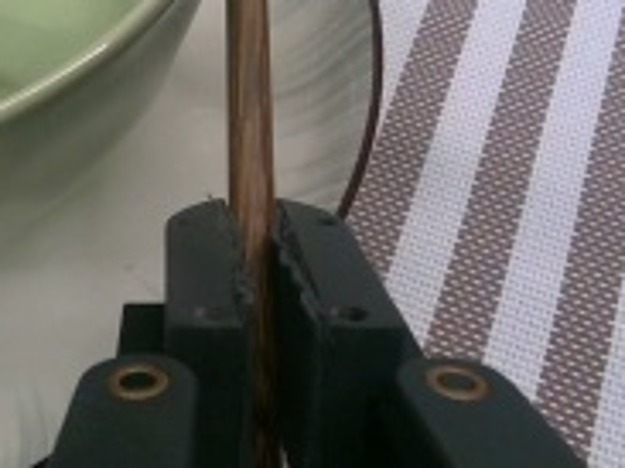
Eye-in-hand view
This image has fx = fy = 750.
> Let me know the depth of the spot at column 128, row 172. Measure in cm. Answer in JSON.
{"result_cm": 15.2}
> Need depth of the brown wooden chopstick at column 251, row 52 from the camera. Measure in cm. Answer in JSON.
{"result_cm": 9.6}
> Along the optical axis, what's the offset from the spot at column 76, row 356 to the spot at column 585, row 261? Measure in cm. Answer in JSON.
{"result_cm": 3.5}
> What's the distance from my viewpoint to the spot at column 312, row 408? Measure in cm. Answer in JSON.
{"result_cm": 7.7}
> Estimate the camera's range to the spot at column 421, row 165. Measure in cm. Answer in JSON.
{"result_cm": 17.1}
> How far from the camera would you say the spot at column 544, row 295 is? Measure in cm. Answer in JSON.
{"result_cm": 16.2}
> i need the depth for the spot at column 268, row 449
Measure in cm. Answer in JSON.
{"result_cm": 8.8}
